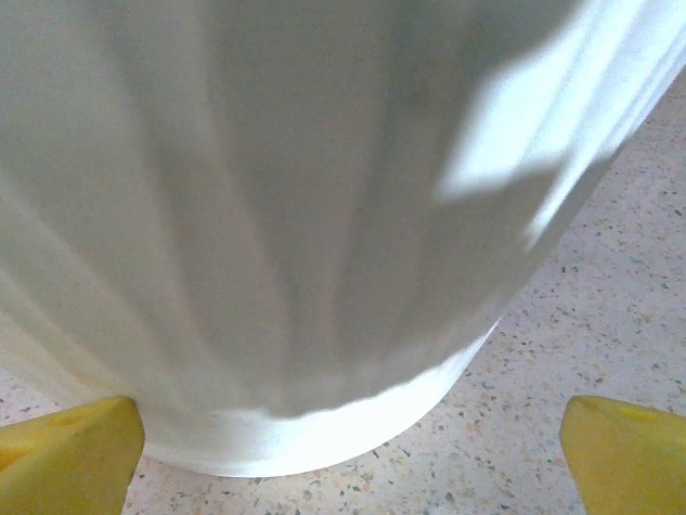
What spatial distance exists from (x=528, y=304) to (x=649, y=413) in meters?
0.137

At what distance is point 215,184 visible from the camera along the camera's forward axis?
2.05 inches

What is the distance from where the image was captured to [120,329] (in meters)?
0.074

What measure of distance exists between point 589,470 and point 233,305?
77 mm

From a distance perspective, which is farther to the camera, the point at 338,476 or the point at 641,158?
the point at 641,158

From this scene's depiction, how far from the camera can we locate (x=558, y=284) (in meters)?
0.221

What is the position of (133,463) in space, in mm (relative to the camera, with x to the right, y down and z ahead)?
(-46, 45, 91)

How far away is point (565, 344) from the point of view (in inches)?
7.77

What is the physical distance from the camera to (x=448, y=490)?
0.508 feet

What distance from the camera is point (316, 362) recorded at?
8.8 cm

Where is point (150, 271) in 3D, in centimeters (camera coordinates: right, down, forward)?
(-2.8, 0.2, 6.2)

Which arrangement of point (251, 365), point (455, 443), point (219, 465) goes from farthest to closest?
point (455, 443) > point (219, 465) > point (251, 365)

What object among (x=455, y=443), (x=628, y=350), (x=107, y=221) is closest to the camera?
(x=107, y=221)

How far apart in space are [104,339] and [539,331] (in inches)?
7.37

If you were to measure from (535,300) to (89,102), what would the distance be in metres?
0.214

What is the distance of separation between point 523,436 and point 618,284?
0.107 metres

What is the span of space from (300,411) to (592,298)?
177mm

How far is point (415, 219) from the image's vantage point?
2.50 inches

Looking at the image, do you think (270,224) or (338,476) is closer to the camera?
(270,224)

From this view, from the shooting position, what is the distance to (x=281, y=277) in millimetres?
65

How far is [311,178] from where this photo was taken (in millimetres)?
54

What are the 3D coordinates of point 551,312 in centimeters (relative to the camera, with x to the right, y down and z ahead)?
(10.3, 2.7, 20.9)

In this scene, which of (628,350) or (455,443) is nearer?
(455,443)
